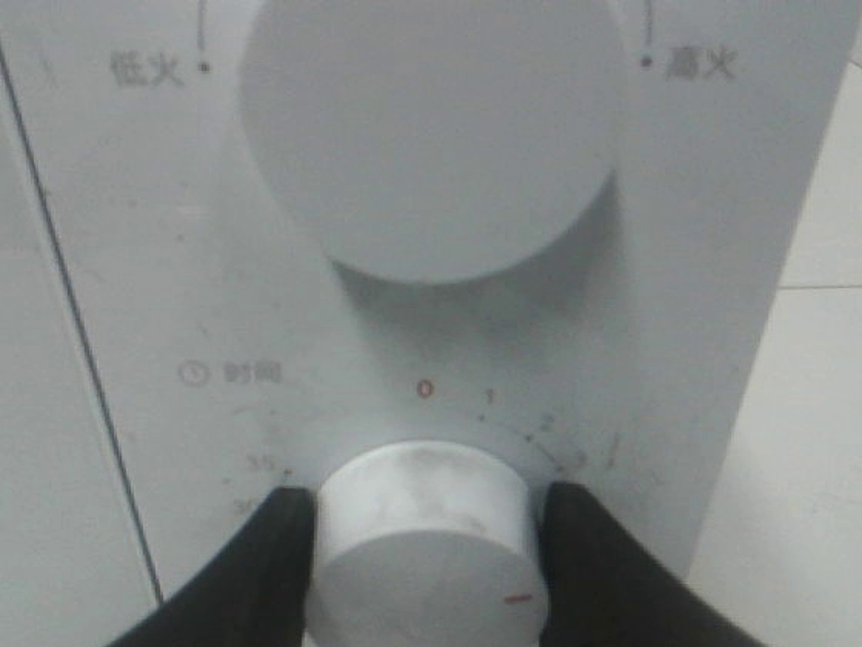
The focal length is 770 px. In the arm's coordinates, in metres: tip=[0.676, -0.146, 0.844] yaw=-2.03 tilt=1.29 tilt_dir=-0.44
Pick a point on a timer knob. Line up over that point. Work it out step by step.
Timer knob: at (422, 556)
Spot straight below the gripper: (420, 540)
Offset right in the picture ≈ 0.001 m
Offset up in the picture ≈ -0.011 m
Picture right, in the arm's axes = (cos(yaw), sin(yaw)) = (cos(-2.03), sin(-2.03)) = (-0.443, -0.896)
Picture up, in the arm's axes = (-sin(yaw), cos(yaw)) = (0.896, -0.443)
Move = offset right × picture right + offset up × picture up = 0.001 × (-0.443, -0.896) + (-0.011) × (0.896, -0.443) = (-0.010, 0.004) m
New position = tip + move = (0.676, -0.146) + (-0.010, 0.004) = (0.666, -0.142) m
Distance to move = √((-0.010)² + 0.004²) = 0.011 m
Lined up already (within 0.02 m)? 0.011 < 0.02, so yes
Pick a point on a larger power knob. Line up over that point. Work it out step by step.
Larger power knob: at (428, 131)
Spot straight below the gripper: (420, 540)
Offset right in the picture ≈ 0.003 m
Offset up in the picture ≈ -0.008 m (as if seen from straight overhead; perspective puts the point's pixel above the landing spot)
Picture right, in the arm's axes = (cos(yaw), sin(yaw)) = (cos(-2.03), sin(-2.03)) = (-0.443, -0.896)
Picture up, in the arm's axes = (-sin(yaw), cos(yaw)) = (0.896, -0.443)
Move = offset right × picture right + offset up × picture up = 0.003 × (-0.443, -0.896) + (-0.008) × (0.896, -0.443) = (-0.008, 0.001) m
New position = tip + move = (0.676, -0.146) + (-0.008, 0.001) = (0.668, -0.145) m
Distance to move = √((-0.008)² + 0.001²) = 0.008 m
Lined up already (within 0.02 m)? 0.008 < 0.02, so yes
